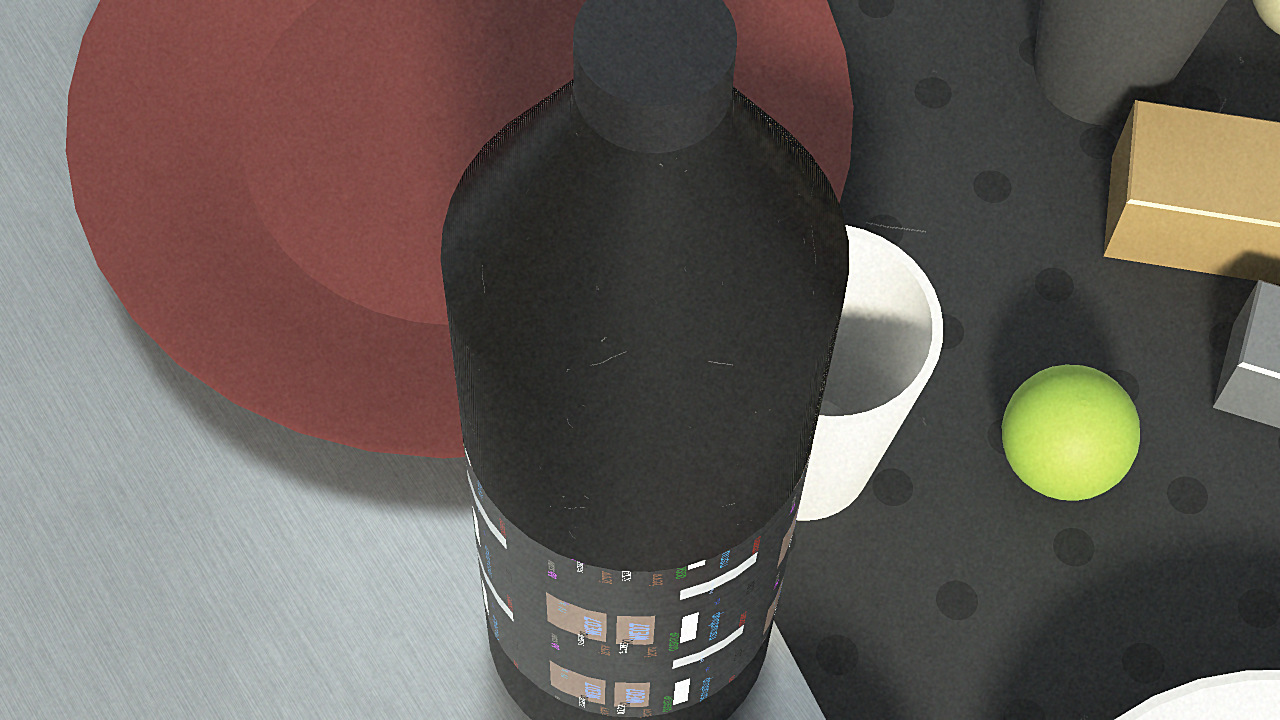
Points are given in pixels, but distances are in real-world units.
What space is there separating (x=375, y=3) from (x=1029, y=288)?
251 mm

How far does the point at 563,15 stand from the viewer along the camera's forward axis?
30.29 inches

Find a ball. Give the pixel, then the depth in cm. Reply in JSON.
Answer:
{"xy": [1070, 432], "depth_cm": 65.9}

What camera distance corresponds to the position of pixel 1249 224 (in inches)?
27.56

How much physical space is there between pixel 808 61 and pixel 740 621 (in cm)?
24.4

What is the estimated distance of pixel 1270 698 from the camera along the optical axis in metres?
0.627

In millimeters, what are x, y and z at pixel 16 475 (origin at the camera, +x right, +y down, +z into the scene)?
(-199, 37, 690)

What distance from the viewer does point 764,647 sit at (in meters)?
0.640

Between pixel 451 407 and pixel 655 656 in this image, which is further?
pixel 451 407

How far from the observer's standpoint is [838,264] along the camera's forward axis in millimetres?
458

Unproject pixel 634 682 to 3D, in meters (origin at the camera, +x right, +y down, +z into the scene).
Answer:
(-0.002, 0.088, 0.589)

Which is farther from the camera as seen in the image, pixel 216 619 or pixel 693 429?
pixel 216 619

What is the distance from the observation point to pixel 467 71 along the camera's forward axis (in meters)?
0.758

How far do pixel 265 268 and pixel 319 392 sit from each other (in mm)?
56

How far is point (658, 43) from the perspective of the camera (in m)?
0.394

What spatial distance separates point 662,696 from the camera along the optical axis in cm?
60.3

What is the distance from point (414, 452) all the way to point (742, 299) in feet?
0.851

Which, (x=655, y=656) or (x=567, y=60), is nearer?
(x=655, y=656)
